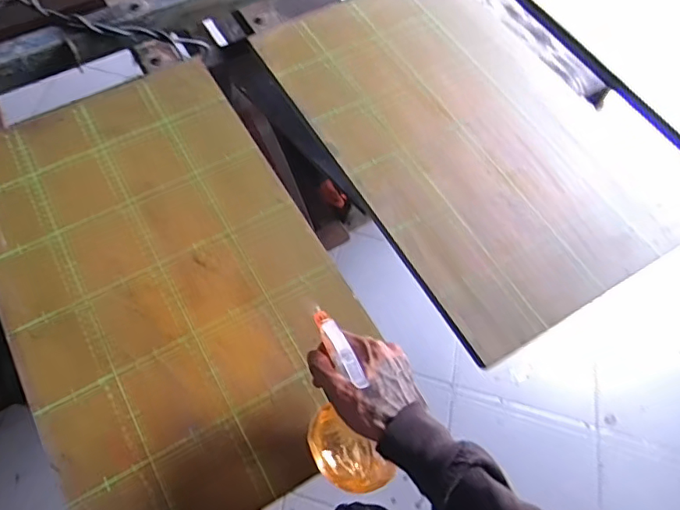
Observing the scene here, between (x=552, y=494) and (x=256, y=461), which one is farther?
(x=552, y=494)

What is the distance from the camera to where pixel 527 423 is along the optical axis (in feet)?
5.098

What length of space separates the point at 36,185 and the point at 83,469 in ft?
1.203

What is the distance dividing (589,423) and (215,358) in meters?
1.277

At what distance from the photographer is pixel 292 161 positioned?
1.314 metres

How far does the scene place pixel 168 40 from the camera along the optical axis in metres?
0.742

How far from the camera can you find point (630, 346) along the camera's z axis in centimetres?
156.0

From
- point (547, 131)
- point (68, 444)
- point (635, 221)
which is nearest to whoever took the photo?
point (68, 444)

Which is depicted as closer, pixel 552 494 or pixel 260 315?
pixel 260 315

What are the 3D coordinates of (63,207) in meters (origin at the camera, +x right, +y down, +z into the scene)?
(-0.371, -0.063, 0.625)

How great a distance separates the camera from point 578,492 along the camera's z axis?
1.538m

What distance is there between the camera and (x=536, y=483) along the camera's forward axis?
1.560 m

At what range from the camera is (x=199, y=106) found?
2.340ft

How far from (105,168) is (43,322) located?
0.739ft

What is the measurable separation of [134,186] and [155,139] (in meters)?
0.080

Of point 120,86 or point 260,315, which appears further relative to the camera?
point 120,86

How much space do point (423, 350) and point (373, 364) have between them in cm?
106.7

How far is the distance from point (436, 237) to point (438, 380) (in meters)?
0.935

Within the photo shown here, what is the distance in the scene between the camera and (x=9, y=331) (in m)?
0.552

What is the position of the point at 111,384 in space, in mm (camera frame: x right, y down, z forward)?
(-263, 149, 559)

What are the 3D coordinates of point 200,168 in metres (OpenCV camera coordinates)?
(-0.196, -0.121, 0.681)

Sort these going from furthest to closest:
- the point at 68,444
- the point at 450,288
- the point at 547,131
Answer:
the point at 547,131, the point at 450,288, the point at 68,444

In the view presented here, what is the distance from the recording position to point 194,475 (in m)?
0.547
